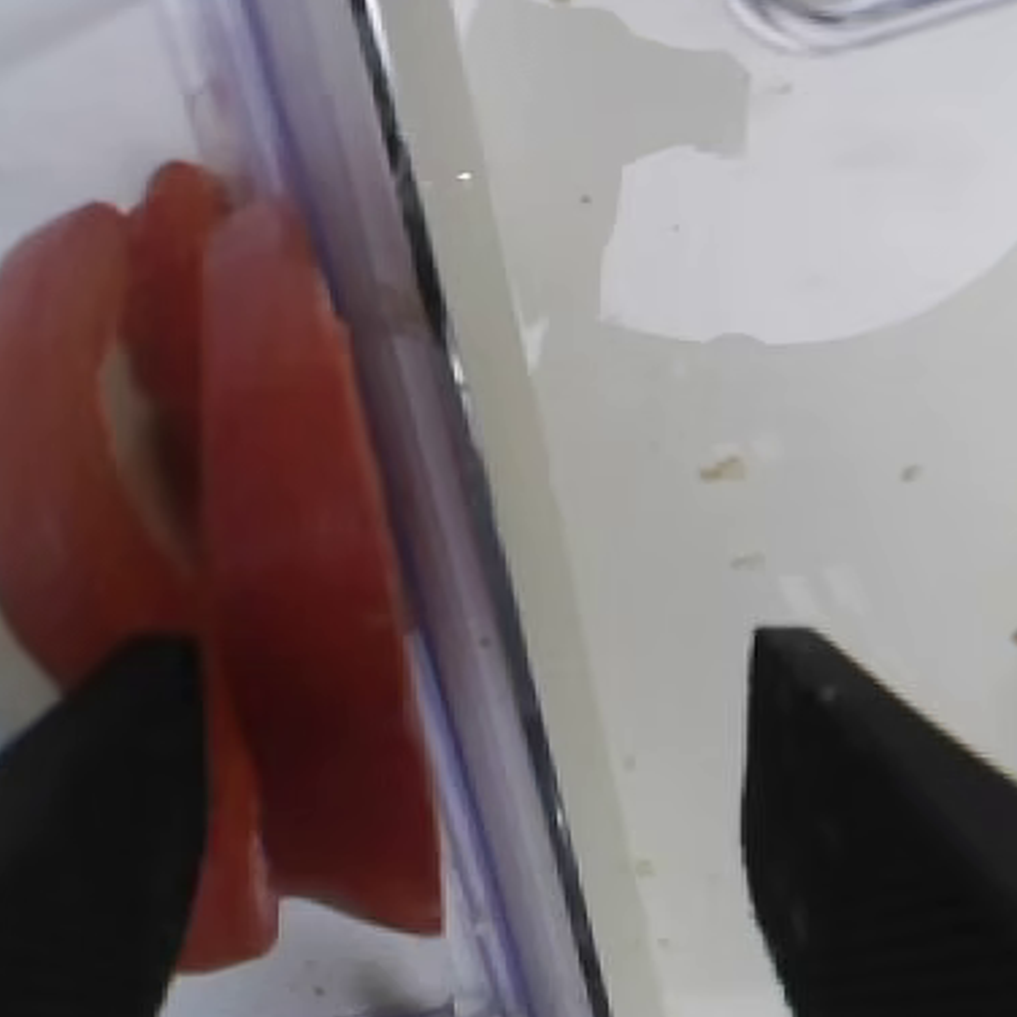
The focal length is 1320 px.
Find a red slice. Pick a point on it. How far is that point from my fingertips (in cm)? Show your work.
Where the fingertips would meet: at (476, 726), depth ≈ 12.1 cm
Red slice: at (296, 531), depth ≈ 11.2 cm
Ahead = object depth - fingertip depth = 11.2 - 12.1 = -0.9 cm
Right of the fingertips ≈ -1.5 cm
Down from the fingertips ≈ -1.9 cm
Distance = √(ahead² + right² + down²) = √((-0.9)² + (-1.5)² + (-1.9)²) = 2.6 cm
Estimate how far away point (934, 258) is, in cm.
17.1
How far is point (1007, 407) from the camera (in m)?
0.181
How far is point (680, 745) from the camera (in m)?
0.204
